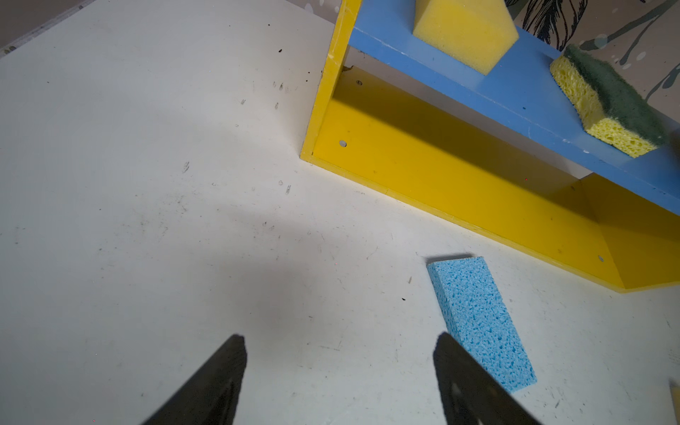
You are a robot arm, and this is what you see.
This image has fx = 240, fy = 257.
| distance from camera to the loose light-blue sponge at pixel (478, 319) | 25 centimetres |
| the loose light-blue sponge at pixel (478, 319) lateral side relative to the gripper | right |
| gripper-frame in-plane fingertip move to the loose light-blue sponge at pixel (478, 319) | right 14 centimetres and down 12 centimetres |
